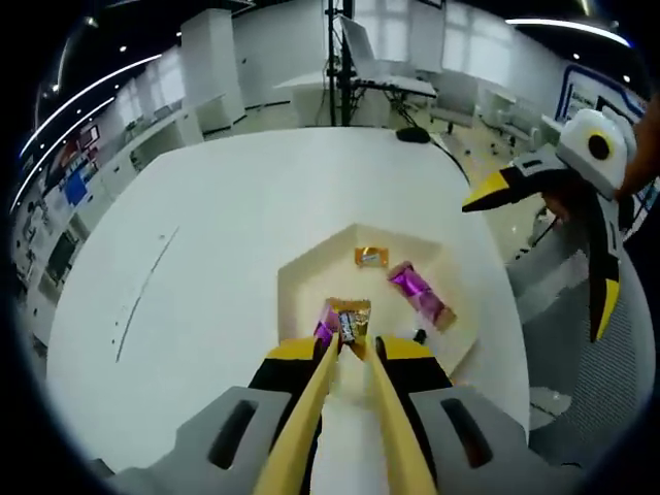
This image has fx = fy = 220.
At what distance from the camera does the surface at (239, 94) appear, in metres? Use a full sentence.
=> In this image, the depth of the surface at (239, 94) is roughly 3.044 metres.
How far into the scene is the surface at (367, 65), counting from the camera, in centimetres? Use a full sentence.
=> From the viewpoint of this photo, the surface at (367, 65) is 56.2 centimetres away.
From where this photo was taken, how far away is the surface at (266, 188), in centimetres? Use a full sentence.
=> The z-distance from the camera to the surface at (266, 188) is 39.4 centimetres.
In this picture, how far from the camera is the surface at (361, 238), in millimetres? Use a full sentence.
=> The surface at (361, 238) has a depth from the camera of 276 millimetres.
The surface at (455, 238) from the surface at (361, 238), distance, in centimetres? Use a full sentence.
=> The real-world distance between the surface at (455, 238) and the surface at (361, 238) is approximately 14.4 centimetres.
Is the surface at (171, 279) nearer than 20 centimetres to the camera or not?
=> No.
